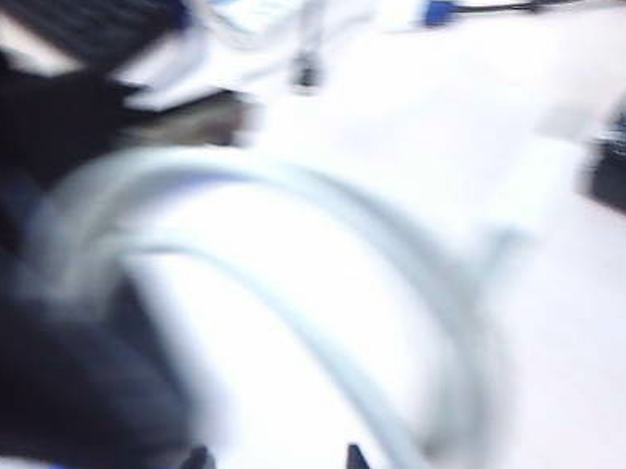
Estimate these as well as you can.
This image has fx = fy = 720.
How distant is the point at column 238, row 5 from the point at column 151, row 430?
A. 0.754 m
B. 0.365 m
A.
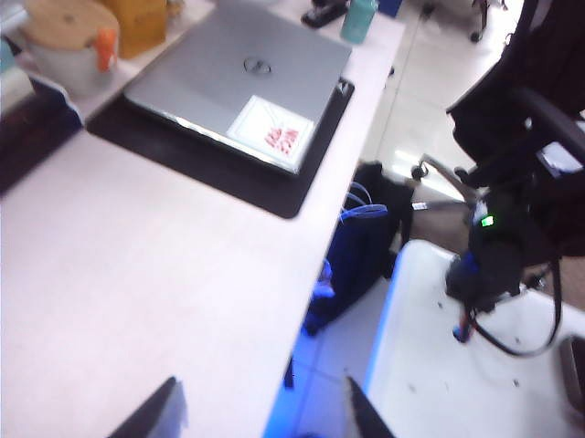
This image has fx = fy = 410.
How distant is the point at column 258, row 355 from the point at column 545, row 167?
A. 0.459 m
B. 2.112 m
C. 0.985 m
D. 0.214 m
C.
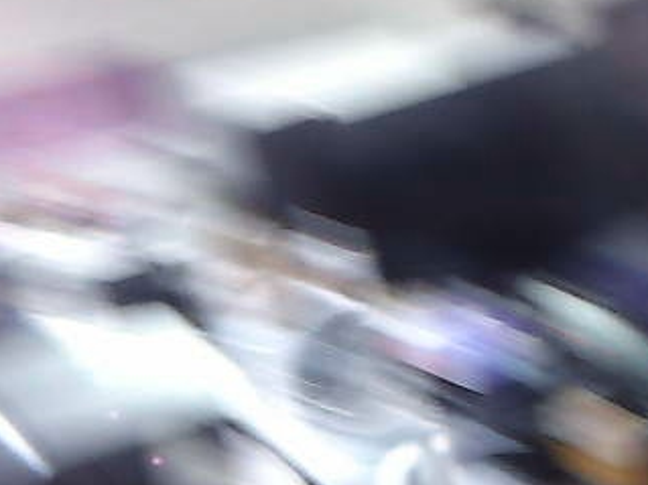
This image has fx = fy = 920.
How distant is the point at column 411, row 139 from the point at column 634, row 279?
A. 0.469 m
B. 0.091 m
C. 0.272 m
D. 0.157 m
A.
